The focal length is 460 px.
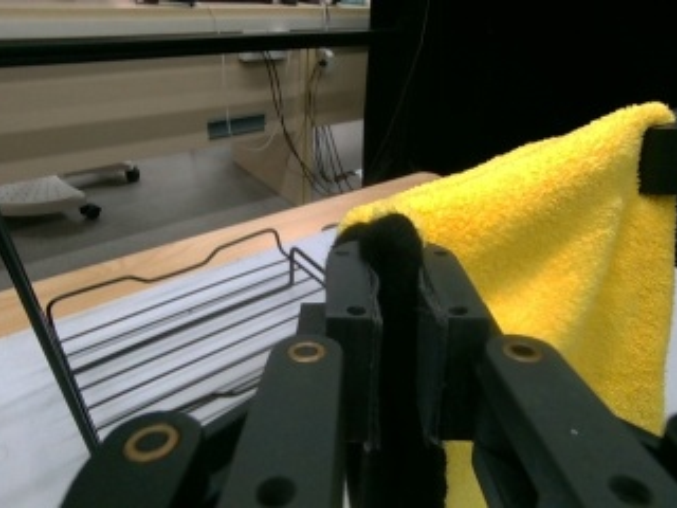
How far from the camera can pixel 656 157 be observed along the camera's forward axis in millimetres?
150

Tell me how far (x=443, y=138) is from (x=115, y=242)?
1193mm

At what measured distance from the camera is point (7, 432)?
292 millimetres

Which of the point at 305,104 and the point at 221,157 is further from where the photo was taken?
the point at 221,157

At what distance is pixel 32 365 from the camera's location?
339 mm

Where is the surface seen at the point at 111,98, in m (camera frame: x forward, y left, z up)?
(1.280, 0.635, 0.435)

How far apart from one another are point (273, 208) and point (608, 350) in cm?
175.1

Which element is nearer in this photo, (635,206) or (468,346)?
(468,346)

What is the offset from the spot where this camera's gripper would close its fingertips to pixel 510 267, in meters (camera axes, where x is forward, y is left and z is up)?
(0.015, -0.038, 0.004)

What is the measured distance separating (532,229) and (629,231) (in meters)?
0.05

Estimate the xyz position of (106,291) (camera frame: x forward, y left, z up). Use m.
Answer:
(0.441, 0.222, -0.036)

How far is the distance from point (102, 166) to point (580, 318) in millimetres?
1461

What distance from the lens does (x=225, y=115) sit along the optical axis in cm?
150.4

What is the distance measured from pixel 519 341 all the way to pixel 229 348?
33.2 centimetres

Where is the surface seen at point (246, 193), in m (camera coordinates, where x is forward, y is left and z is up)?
(1.967, 0.392, 0.258)

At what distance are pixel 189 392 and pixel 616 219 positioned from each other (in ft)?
0.94

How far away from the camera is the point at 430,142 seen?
5.375 ft

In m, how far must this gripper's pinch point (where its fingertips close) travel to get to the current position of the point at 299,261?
0.37

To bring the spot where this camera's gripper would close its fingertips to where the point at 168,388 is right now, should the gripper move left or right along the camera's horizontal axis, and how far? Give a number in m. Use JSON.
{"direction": "left", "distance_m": 0.133}

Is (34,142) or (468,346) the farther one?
(34,142)

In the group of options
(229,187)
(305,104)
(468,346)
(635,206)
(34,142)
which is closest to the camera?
(468,346)

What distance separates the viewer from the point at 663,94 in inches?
40.02

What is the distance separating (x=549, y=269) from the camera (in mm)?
136

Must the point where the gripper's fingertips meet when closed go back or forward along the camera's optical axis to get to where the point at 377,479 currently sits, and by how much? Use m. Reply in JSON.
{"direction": "back", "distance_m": 0.028}

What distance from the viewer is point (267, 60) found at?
4.907 ft

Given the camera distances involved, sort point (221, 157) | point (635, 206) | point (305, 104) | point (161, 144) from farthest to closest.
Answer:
point (221, 157), point (305, 104), point (161, 144), point (635, 206)

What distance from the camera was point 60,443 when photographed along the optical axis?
0.29 metres
